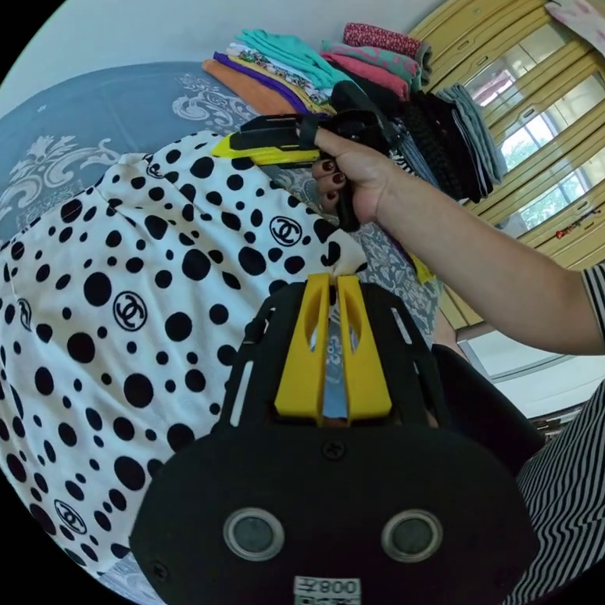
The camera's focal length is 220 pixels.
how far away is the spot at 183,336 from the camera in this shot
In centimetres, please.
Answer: 27.2 centimetres
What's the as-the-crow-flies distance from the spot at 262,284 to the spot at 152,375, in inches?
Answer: 8.2 inches
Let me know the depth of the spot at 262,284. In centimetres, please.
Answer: 35.1 centimetres
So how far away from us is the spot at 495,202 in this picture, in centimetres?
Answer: 122.9 centimetres
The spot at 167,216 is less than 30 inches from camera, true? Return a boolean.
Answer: true
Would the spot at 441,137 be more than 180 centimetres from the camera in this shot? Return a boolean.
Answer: false
